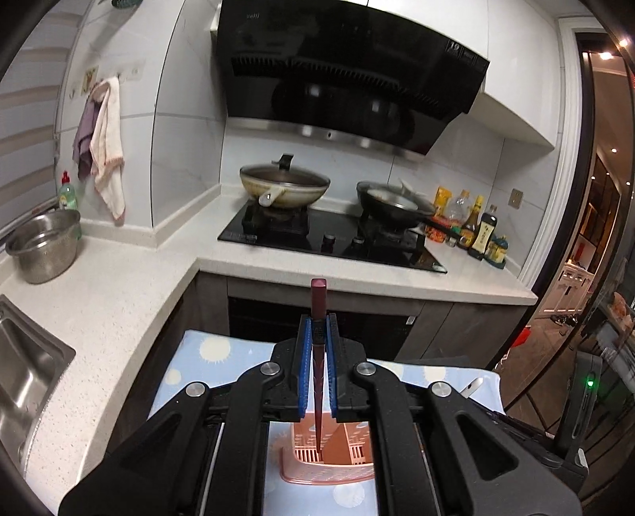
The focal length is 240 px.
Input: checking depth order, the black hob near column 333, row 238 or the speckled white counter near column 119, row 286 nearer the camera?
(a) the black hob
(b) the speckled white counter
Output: b
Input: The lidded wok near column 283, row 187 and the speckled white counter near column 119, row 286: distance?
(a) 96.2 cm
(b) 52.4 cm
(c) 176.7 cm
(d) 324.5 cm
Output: b
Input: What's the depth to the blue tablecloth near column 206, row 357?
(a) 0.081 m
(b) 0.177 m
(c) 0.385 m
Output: c
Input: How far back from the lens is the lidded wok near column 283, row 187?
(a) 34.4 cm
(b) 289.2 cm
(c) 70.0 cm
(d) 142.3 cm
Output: c
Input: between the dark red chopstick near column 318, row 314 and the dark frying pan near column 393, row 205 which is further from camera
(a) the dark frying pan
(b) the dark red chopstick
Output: a
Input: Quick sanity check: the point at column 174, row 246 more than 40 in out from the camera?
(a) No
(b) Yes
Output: a
